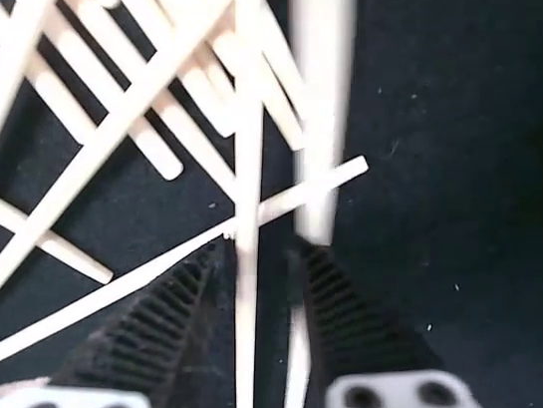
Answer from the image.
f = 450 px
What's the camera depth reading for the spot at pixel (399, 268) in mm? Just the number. 135
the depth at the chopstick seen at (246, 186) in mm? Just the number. 120
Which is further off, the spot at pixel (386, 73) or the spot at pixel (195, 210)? spot at pixel (195, 210)
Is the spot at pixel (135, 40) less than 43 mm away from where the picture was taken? nope
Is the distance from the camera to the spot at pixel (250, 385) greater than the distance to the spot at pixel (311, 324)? yep
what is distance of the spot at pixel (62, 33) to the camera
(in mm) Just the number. 104
